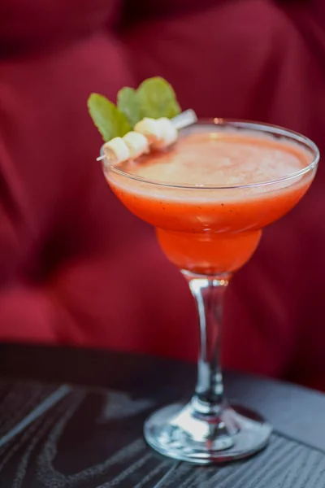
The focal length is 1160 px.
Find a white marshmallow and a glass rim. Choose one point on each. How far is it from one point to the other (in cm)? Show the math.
White marshmallow: pixel (166, 133), depth ~ 59.3 cm
Glass rim: pixel (244, 126), depth ~ 63.4 cm
Difference in the image plane ~ 4.4 cm
Depth difference = 63.4 - 59.3 = 4.1 cm
Total distance = sqrt(difference in the image plane**2 + depth difference**2) = sqrt(4.4**2 + 4.1**2) = 6.0 cm
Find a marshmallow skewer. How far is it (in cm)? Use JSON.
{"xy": [175, 123], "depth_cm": 61.0}
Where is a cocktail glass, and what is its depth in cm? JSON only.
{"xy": [208, 275], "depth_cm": 61.1}
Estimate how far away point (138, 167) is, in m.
0.59
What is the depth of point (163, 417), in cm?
63.5
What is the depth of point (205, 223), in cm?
56.1
